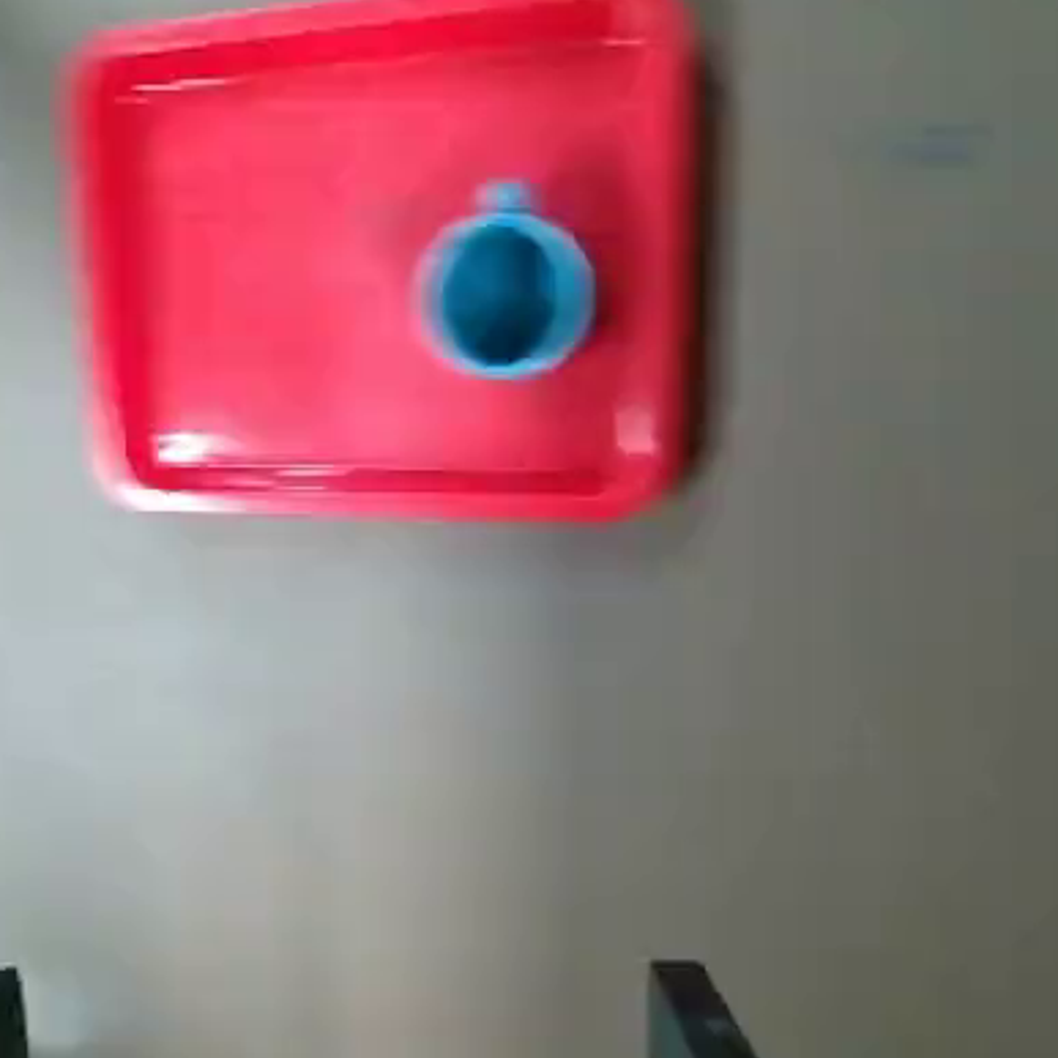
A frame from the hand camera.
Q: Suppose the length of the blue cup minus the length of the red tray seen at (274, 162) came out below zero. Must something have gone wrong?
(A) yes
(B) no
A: (B)
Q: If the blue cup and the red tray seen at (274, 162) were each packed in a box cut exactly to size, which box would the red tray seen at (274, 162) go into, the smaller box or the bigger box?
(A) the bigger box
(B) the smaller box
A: (A)
